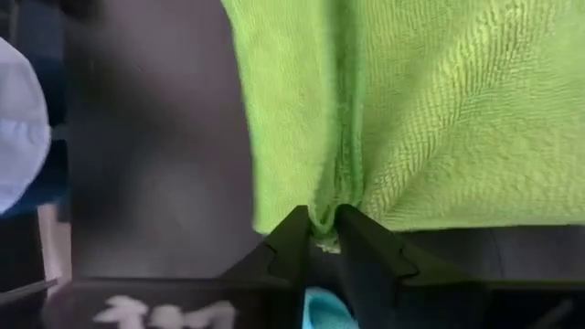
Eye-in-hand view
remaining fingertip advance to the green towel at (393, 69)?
2.0 inches.
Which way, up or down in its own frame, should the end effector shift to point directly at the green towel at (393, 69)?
Up.
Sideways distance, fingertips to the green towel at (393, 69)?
1.4 inches to the right.
